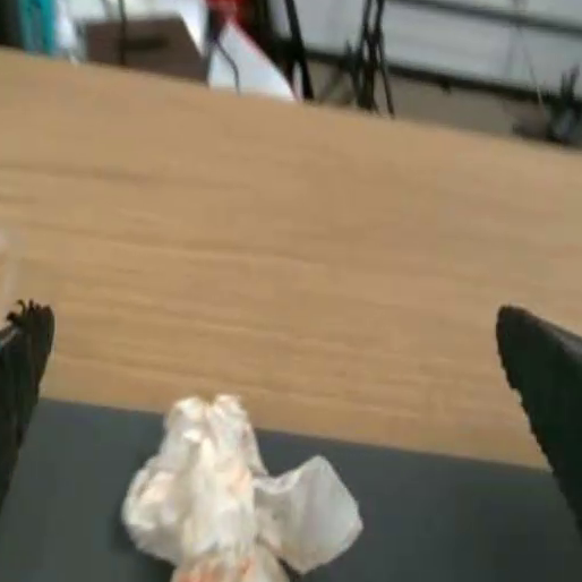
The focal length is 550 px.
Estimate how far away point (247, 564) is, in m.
0.15
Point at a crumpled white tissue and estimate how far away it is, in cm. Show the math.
Pixel: (239, 533)
Edges: (128, 488), (288, 576)
Span in the image = sqrt((288 - 128)^2 + (576 - 488)^2) = 183 px
Real span ≈ 5.2 cm
Distance from the camera = focal length * real span / span in the image = 550 * 5.2 / 183 = 15.6 cm
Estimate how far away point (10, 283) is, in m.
0.24
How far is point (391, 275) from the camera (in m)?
0.28
